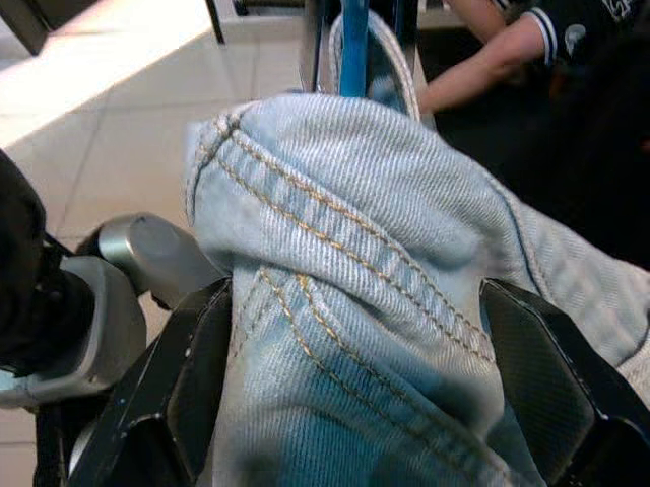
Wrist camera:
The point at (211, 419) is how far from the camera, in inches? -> 3.1 inches
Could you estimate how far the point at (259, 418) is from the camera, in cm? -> 8.2 centimetres
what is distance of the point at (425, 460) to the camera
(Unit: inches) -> 3.7 inches
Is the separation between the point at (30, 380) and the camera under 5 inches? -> nope
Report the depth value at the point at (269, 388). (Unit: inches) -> 3.2 inches
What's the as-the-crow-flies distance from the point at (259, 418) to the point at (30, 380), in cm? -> 31.1 centimetres
